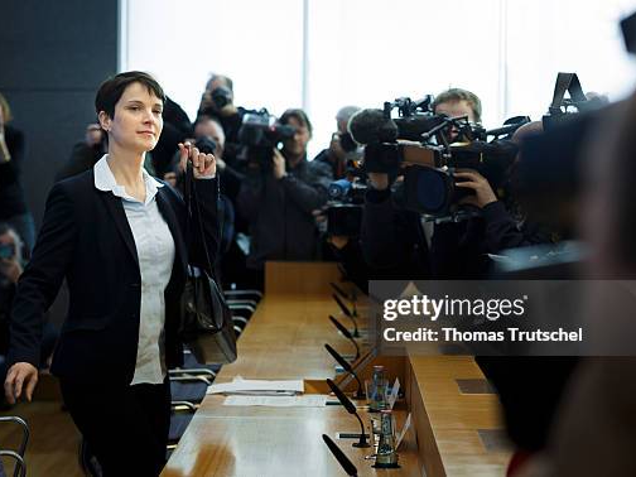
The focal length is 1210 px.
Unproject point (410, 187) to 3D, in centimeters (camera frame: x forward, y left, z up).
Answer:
(268, -21, 11)

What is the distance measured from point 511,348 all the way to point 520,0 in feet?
27.8

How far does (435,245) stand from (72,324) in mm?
1053

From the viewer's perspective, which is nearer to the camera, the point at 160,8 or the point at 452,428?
the point at 452,428

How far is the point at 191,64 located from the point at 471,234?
6.20 m

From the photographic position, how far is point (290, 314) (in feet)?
20.6

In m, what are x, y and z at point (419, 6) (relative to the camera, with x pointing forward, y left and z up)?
(8.90, -0.75, 1.70)

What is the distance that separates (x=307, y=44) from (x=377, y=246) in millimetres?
5046

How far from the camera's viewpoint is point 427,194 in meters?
2.59

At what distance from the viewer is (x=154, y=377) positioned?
302 centimetres

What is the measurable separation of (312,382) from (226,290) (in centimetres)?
396

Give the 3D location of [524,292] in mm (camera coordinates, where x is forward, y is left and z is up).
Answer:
(561, -96, -25)

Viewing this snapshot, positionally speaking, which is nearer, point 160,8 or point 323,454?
point 323,454

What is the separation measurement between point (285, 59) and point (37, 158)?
1981 mm

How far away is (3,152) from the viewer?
7614 millimetres

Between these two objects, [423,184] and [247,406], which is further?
[247,406]

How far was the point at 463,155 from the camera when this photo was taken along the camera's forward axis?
259 cm

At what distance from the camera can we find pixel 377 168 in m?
3.79

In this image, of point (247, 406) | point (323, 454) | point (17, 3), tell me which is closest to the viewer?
point (323, 454)

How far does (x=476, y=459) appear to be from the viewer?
2110 mm

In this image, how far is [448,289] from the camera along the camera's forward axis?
1.15m

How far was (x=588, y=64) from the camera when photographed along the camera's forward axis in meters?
6.19

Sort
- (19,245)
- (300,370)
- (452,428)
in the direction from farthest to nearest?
(19,245) > (300,370) > (452,428)
